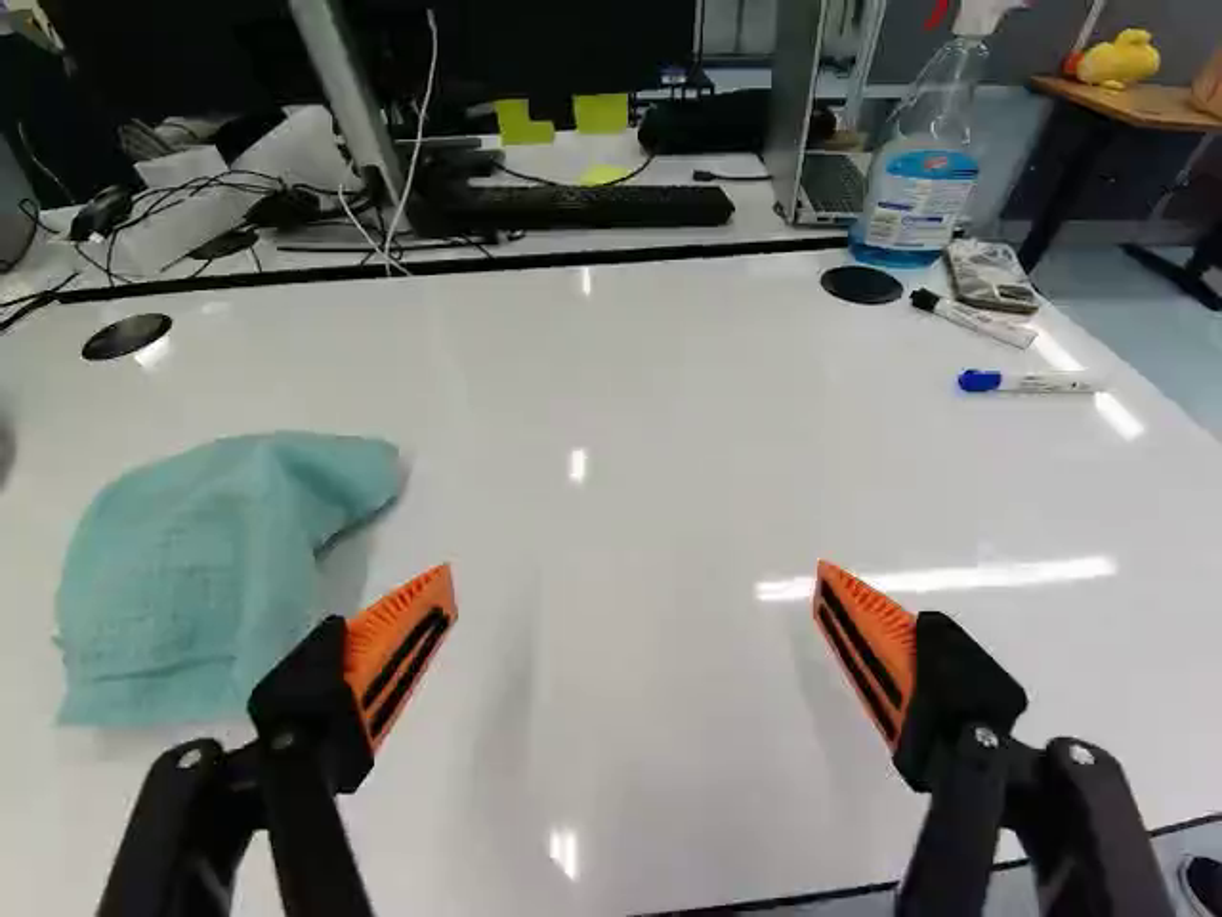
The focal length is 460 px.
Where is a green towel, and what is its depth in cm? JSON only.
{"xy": [188, 587], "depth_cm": 23.2}
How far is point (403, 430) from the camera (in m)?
0.37
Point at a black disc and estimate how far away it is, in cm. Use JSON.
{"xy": [860, 285], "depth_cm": 51.3}
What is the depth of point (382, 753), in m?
0.21
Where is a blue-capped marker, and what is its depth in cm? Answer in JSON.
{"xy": [974, 381], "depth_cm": 38.1}
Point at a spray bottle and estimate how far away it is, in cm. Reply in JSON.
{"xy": [923, 170], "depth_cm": 46.8}
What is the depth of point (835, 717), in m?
0.22
